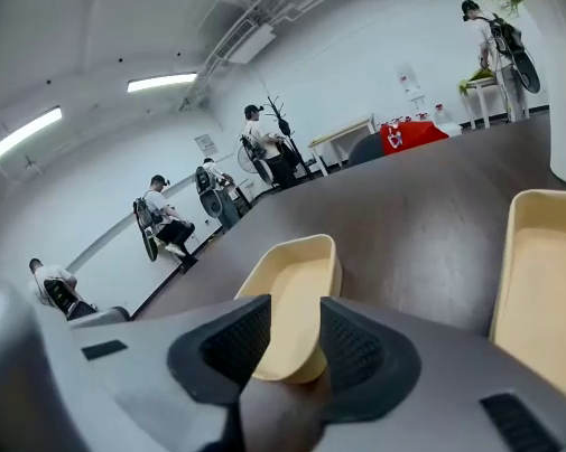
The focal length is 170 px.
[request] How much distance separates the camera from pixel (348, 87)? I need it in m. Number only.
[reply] 2.16
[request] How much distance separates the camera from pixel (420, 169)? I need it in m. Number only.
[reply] 0.27
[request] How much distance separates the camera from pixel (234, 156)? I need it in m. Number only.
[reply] 4.15
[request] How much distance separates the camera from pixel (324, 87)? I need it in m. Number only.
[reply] 2.34
